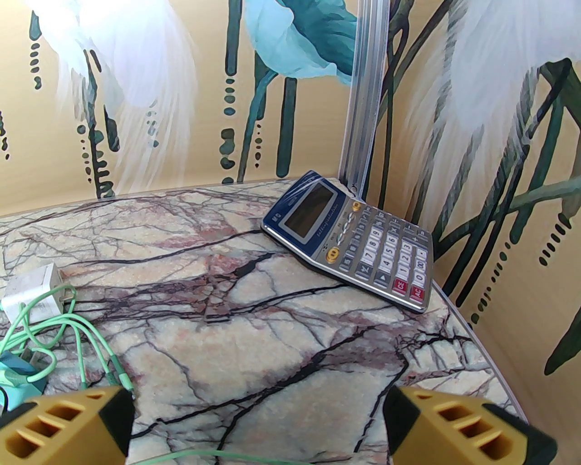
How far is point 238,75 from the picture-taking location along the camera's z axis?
0.38 meters

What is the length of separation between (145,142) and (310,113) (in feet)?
0.82

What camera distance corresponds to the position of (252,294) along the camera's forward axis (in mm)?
266

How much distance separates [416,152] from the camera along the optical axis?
36.1cm

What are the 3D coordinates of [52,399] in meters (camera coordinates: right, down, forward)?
(-0.064, 0.050, 0.064)

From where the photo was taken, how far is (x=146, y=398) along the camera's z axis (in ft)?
0.58

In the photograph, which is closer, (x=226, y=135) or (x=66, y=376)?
(x=66, y=376)

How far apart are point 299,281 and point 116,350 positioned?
174 millimetres

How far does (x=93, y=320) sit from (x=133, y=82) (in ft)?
1.00

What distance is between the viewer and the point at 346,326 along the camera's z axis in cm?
23.9

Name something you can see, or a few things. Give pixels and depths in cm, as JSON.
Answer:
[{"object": "white adapter", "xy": [34, 291], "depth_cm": 19.4}, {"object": "calculator", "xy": [358, 240], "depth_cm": 29.9}]

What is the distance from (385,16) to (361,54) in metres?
0.08

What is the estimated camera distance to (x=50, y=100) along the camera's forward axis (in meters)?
0.31

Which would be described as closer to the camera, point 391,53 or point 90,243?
point 90,243

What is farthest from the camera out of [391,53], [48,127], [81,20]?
[391,53]

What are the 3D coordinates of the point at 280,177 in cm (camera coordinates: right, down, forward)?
(3.0, -9.4, 49.4)

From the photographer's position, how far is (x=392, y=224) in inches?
13.07

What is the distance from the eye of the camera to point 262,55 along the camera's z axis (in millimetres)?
370
